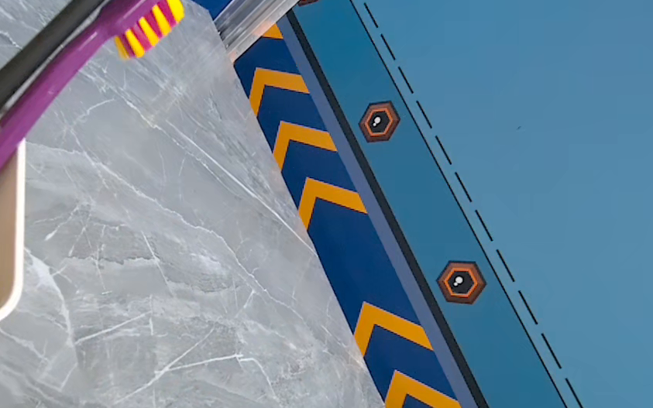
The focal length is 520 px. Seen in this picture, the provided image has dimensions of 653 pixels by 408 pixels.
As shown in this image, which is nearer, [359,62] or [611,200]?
[611,200]

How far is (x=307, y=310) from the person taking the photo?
0.53 m

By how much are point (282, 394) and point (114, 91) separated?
272mm

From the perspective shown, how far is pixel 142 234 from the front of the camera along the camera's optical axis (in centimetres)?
35.8

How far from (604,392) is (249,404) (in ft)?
1.22

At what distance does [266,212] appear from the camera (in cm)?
55.4

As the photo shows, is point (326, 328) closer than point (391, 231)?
Yes

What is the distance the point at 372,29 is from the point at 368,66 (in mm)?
40

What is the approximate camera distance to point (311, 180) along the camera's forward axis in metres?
0.71

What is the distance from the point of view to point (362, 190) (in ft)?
2.24

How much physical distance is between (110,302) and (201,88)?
0.32 metres

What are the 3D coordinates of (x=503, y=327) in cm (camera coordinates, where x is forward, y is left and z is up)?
(60.9, -17.5, -12.6)

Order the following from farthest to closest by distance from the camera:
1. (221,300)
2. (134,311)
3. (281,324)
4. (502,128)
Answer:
(502,128), (281,324), (221,300), (134,311)

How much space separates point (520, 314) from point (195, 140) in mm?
374

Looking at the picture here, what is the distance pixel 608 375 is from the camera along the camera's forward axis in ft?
1.87

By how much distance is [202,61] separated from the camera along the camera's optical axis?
0.60 meters

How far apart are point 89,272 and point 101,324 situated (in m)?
0.03

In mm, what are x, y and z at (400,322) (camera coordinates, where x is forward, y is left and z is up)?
(650, -80, -134)

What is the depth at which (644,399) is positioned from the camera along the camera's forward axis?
0.56 meters

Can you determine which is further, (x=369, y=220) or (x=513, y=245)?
(x=369, y=220)

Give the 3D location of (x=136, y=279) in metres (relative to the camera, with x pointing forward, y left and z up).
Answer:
(0.329, 0.127, -0.047)

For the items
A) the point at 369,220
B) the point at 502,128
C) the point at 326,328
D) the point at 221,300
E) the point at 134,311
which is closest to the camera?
the point at 134,311

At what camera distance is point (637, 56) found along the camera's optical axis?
1.938 feet
